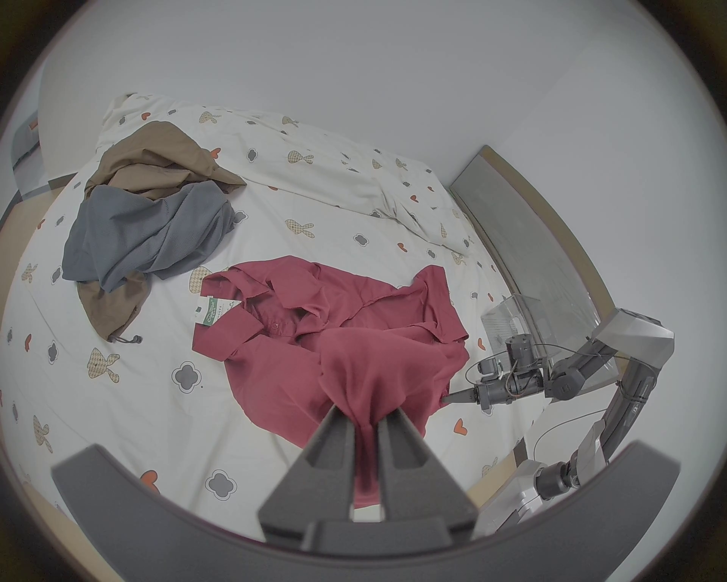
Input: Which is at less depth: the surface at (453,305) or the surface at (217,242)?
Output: The surface at (217,242)
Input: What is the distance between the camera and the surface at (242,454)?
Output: 20.5 cm
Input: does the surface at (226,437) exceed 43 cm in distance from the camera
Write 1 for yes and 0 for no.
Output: 0
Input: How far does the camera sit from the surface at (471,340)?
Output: 54.5 cm
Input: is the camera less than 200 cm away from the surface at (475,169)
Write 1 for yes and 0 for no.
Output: 1
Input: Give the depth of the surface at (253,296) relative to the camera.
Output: 31.9 cm
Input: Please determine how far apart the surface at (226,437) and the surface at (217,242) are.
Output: 34.5 cm
